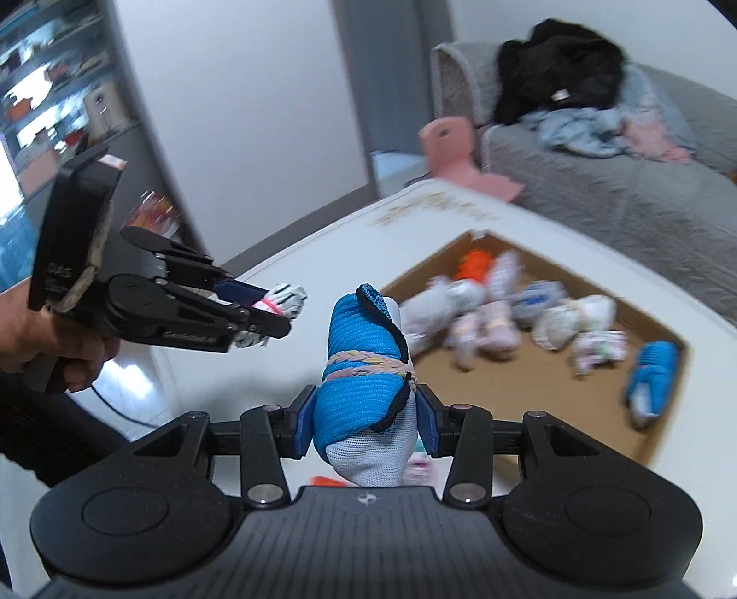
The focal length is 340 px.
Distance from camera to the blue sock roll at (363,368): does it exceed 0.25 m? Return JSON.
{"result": false}
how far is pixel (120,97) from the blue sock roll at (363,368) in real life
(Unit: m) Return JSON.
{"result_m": 1.848}
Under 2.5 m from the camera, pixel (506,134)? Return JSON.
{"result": true}
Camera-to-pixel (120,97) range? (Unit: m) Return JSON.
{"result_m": 1.068}
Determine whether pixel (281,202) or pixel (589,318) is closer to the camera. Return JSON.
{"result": "pixel (589,318)"}
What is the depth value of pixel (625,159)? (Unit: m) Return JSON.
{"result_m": 0.803}
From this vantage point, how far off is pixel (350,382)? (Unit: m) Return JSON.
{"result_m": 0.123}
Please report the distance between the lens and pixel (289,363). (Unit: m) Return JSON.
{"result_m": 0.389}
